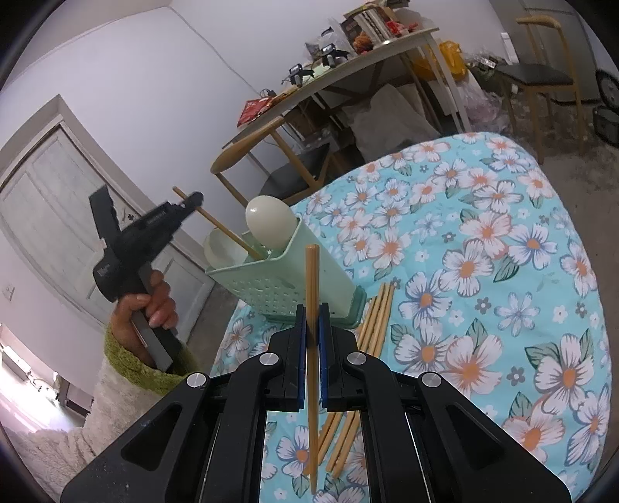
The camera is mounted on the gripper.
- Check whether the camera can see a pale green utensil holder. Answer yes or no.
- Yes.
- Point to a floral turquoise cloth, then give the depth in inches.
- (484, 252), 8.8 in
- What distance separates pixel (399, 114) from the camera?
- 47.6 in.
